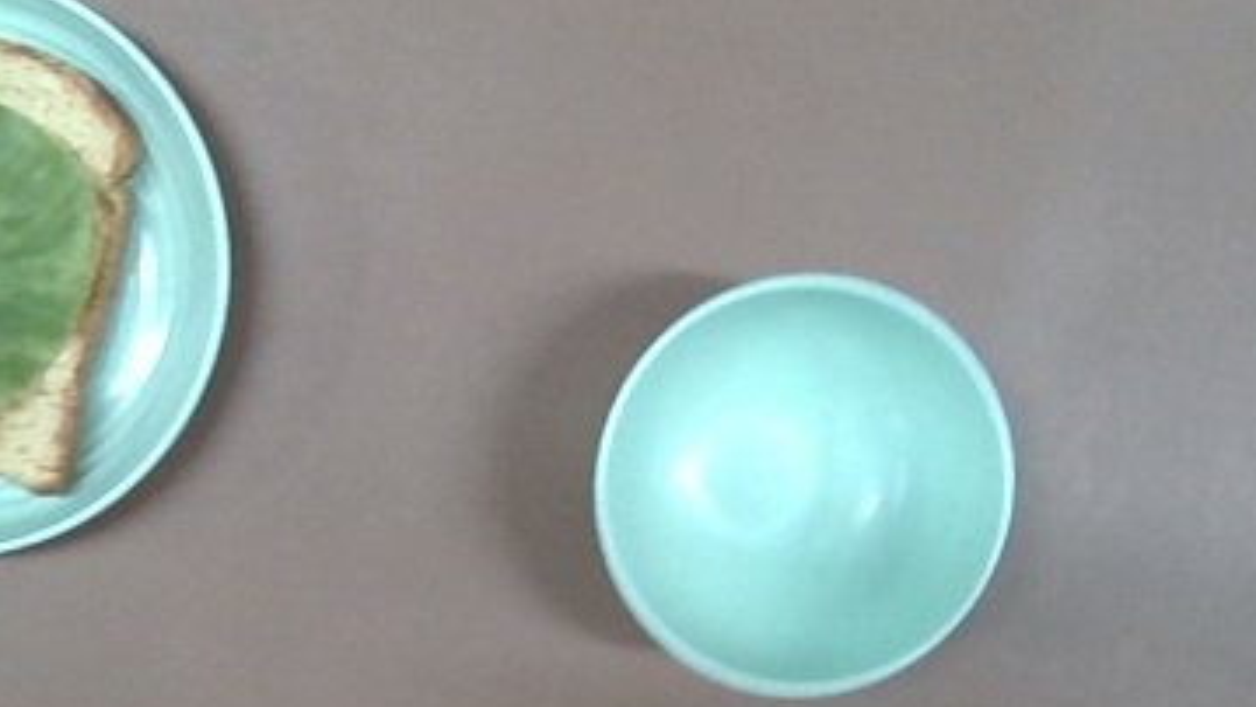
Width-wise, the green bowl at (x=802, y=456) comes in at 13.5 centimetres.
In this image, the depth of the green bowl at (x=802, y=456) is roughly 47.6 centimetres.
